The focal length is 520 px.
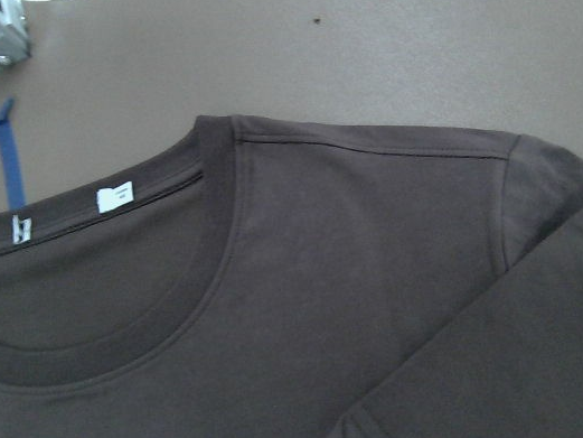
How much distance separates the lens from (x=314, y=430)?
0.218 metres

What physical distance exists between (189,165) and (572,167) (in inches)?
7.09

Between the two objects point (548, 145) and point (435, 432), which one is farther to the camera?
point (548, 145)

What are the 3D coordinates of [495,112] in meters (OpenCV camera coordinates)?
(0.096, -0.050, 0.246)

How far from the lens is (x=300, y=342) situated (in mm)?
230

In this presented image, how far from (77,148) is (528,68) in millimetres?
235

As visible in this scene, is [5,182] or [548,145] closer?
[548,145]

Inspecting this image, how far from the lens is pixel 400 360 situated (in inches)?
8.65

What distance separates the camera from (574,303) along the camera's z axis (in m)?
0.213

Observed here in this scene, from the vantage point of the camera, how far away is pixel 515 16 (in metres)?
0.259

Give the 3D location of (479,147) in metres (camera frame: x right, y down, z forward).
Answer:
(0.087, -0.033, 0.240)

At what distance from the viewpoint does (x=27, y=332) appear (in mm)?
258

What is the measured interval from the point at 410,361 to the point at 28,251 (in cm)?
20.0

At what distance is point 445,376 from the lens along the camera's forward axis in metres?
0.214

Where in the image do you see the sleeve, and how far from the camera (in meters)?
(490,392), 0.209 meters

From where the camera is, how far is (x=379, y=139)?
25.4cm

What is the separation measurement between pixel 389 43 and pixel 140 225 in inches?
6.23

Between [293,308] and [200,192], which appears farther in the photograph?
[200,192]
